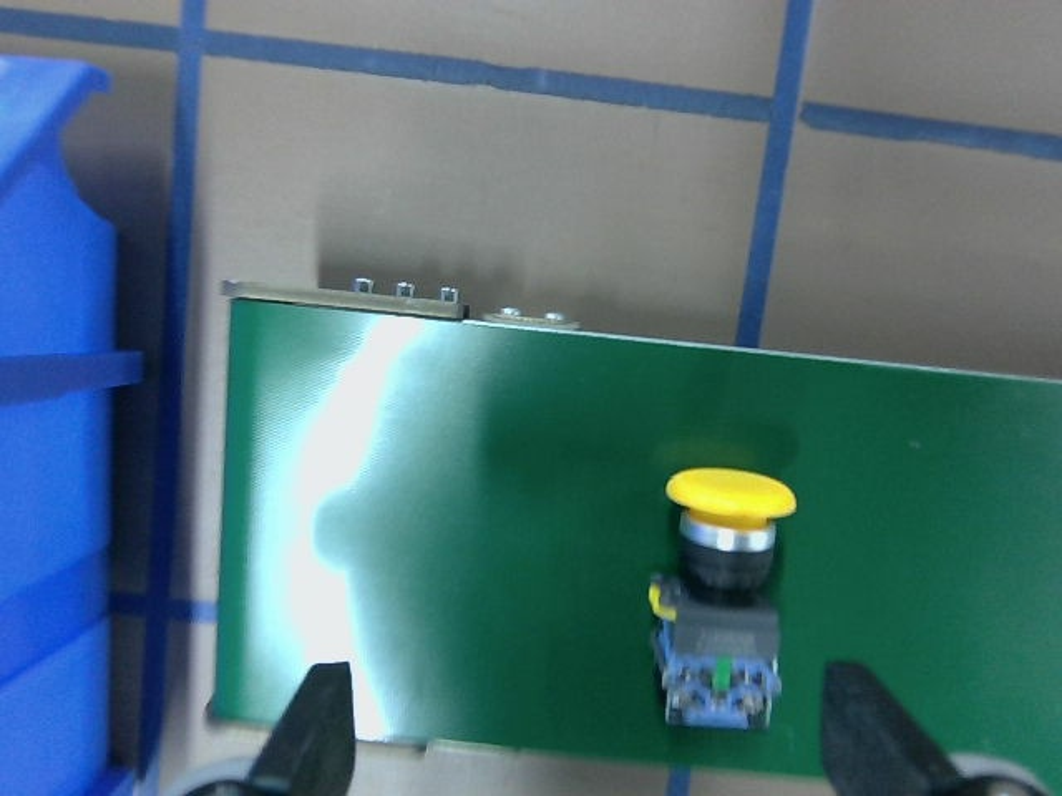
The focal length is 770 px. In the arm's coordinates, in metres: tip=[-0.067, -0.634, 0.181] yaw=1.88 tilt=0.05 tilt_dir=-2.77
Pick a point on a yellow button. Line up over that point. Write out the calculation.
Yellow button: pixel (732, 498)
Going straight down, the gripper lands at: (575, 550)
Gap right in the picture ≈ 0.051 m
Gap up in the picture ≈ 0.021 m
Picture right, in the arm's axes = (cos(yaw), sin(yaw)) = (cos(1.88), sin(1.88)) = (-0.304, 0.953)
Picture up, in the arm's axes = (-sin(yaw), cos(yaw)) = (-0.953, -0.304)
Move = gap right * picture right + gap up * picture up = 0.051 * (-0.304, 0.953) + 0.021 * (-0.953, -0.304) = (-0.036, 0.042) m
Target = tip + move = (-0.067, -0.634) + (-0.036, 0.042) = (-0.103, -0.592) m
Length of the move = sqrt((-0.036)^2 + 0.042^2) = 0.055 m
Already lined up (within 0.02 m)? 0.055 >= 0.02, so no
